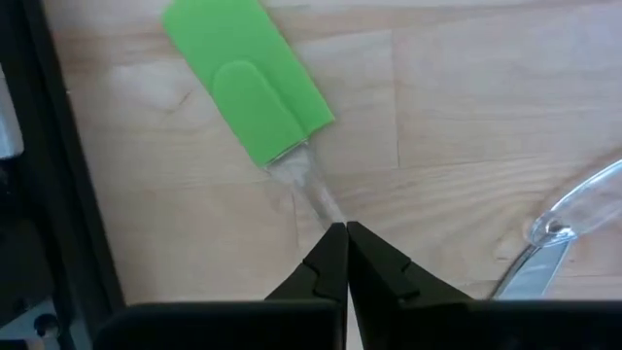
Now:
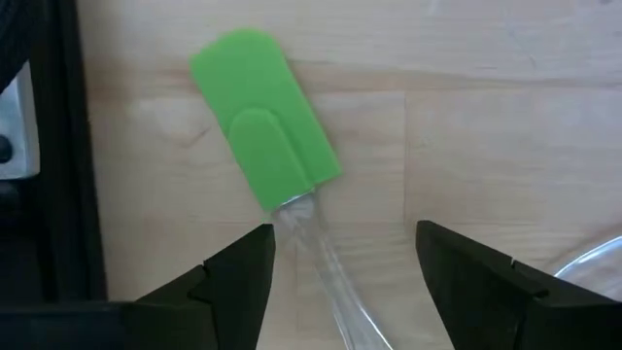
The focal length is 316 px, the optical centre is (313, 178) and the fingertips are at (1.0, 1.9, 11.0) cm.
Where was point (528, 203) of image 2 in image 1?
[526, 136]
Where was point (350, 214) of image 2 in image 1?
[346, 163]
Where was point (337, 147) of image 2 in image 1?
[326, 94]
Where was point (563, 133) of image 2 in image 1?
[558, 58]
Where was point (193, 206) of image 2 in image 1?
[188, 172]
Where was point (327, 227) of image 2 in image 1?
[324, 177]
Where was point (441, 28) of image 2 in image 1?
out of view
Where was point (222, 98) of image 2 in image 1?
[201, 56]
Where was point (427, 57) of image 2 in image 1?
out of view
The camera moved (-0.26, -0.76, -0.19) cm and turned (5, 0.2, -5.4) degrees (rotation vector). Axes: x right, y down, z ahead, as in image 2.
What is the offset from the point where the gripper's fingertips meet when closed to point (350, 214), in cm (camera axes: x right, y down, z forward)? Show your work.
In image 1: (346, 163)
Lens distortion: small
Without the rotation = (346, 163) rotated by (-5, -0.2, 5.4) degrees = (345, 194)
Shift in y = 194 - 214 = -20 px
Pixels from centre = 194 - 178 = 16 px
Depth = (focal length * move down - pixels from centre * move ahead) / shift = (316 * (-0.76) - 16 * (-0.19)) / (-20) = (-240.16 - (-3.04)) / (-20) = -237.12 / (-20) = 11.9 cm
Right of the camera = (x - centre x) * depth / focal length = (350 - 313) * 11.9 / 316 = 1.4 cm
Down from the camera = (y - centre y) * depth / focal length = (214 - 178) * 11.9 / 316 = 1.4 cm
From the fingertips = (right, down, depth) - fingertips = (1.4, 1.4, 11.9) - (1.0, 1.9, 11.0) = (0.4, -0.5, 0.9) cm
Between the fingers? maybe
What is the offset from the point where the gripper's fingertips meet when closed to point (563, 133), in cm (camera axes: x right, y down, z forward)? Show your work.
In image 1: (558, 58)
Lens distortion: small
Without the rotation = (558, 58) rotated by (-5, -0.2, 5.4) degrees = (559, 111)
Shift in y = 111 - 133 = -22 px
Pixels from centre = 111 - 178 = -67 px
Depth = (focal length * move down - pixels from centre * move ahead) / shift = (316 * (-0.76) - (-67) * (-0.19)) / (-22) = (-240.16 - 12.73) / (-22) = -252.89 / (-22) = 11.5 cm
Right of the camera = (x - centre x) * depth / focal length = (563 - 313) * 11.5 / 316 = 9.1 cm
Down from the camera = (y - centre y) * depth / focal length = (133 - 178) * 11.5 / 316 = -1.6 cm
From the fingertips = (right, down, depth) - fingertips = (9.1, -1.6, 11.5) - (1.0, 1.9, 11.0) = (8.1, -3.5, 0.5) cm
Between the fingers? no
